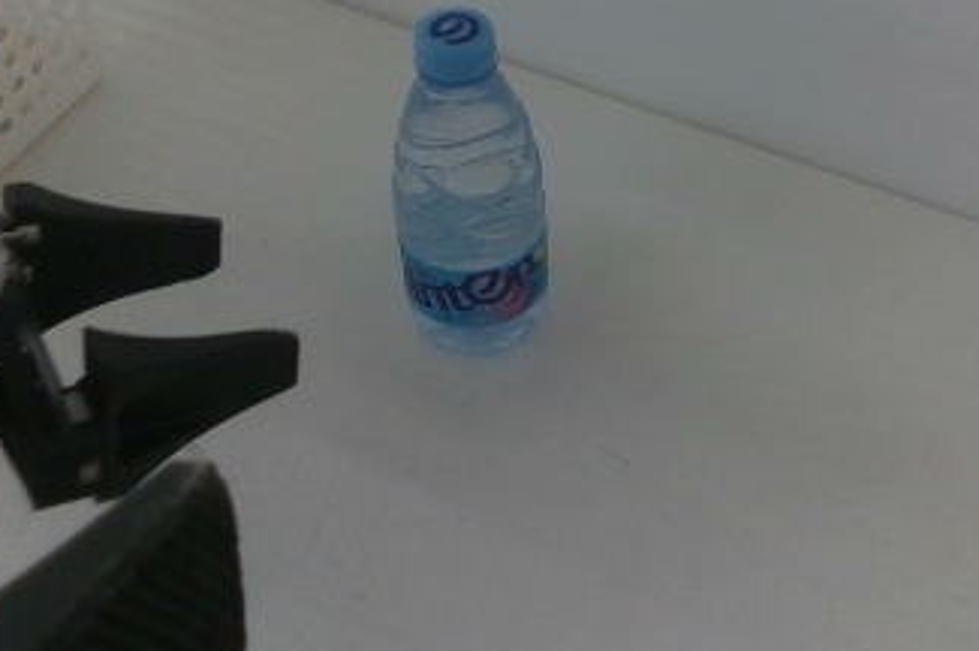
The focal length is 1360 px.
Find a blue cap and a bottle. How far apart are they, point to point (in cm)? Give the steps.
Blue cap: at (456, 55), depth ≈ 52.1 cm
Bottle: at (471, 212), depth ≈ 55.9 cm
Gap across the image ≈ 6.0 cm
Depth gap = 55.9 - 52.1 = 3.8 cm
Straight-line distance = √(gap across the image² + depth gap²) = √(6.0² + 3.8²) = 7.1 cm
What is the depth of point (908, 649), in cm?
52.3
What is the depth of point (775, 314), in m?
0.65
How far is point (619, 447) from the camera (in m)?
0.59
